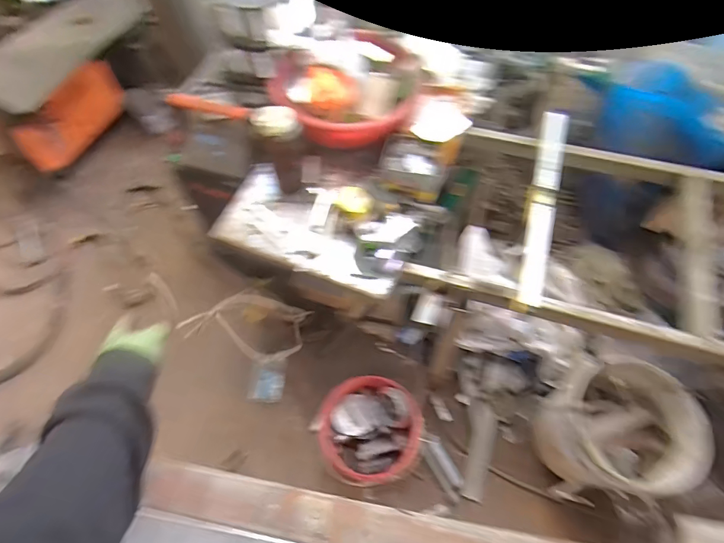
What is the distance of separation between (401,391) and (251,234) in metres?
0.56

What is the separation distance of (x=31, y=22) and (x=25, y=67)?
0.29m

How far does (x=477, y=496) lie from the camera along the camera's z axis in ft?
4.07

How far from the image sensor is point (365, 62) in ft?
3.45

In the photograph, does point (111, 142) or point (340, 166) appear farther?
point (111, 142)

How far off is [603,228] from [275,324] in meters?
1.11

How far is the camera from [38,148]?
5.149 ft

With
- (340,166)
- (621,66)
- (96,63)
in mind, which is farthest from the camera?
(96,63)

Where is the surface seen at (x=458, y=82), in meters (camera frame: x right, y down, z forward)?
(0.258, -0.505, 1.148)

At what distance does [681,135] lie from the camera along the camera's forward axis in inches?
46.27

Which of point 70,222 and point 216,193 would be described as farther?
point 70,222

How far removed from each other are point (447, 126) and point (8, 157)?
5.892 ft

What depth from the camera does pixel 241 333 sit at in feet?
4.05

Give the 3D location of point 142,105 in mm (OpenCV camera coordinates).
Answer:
(-1050, -794, 2043)

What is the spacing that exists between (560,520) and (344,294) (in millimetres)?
877

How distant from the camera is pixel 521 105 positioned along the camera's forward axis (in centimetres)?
153.5

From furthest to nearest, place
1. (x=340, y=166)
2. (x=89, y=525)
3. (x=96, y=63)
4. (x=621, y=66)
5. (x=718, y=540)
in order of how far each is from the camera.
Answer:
(x=96, y=63) > (x=621, y=66) > (x=340, y=166) > (x=718, y=540) > (x=89, y=525)

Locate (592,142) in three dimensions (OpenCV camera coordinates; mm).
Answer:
(707, -395, 1324)

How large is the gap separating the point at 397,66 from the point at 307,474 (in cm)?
116.5

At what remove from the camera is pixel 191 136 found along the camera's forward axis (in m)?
1.19

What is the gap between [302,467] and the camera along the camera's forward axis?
1306mm

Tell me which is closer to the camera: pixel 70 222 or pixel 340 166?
pixel 340 166

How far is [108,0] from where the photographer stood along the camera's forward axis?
5.442 feet
